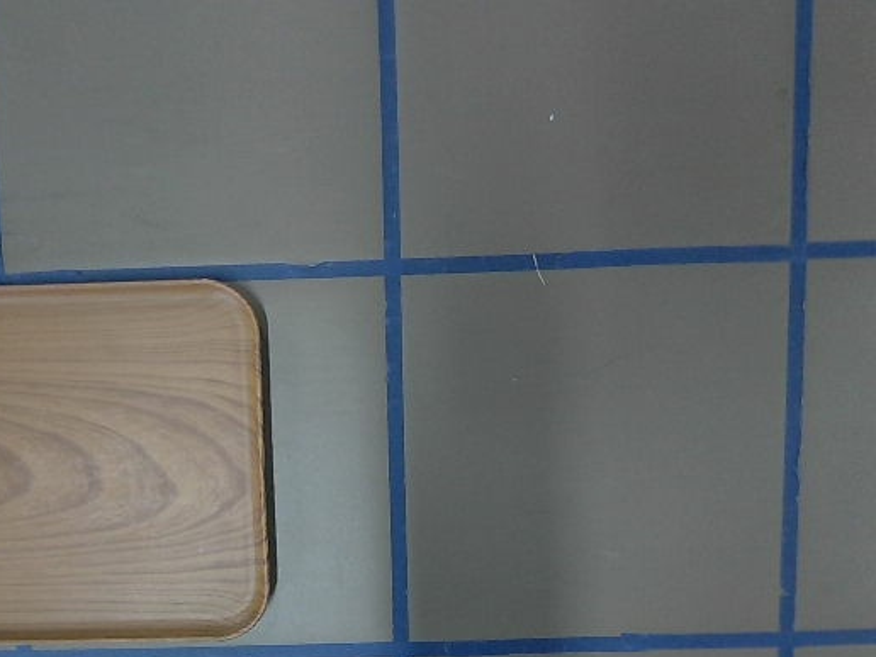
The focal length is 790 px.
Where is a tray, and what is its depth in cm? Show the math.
Pixel: (29, 462)
Edges: (24, 288), (30, 639)
Size in pixels = sqrt((30 - 24)^2 + (639 - 288)^2) = 351 px
Actual size: about 22.5 cm
Depth = focal length * actual size / size in pixels = 790 * 22.5 / 351 = 50.6 cm
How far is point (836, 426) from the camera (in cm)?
48.1
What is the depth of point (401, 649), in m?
0.503
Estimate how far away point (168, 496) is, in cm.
49.6
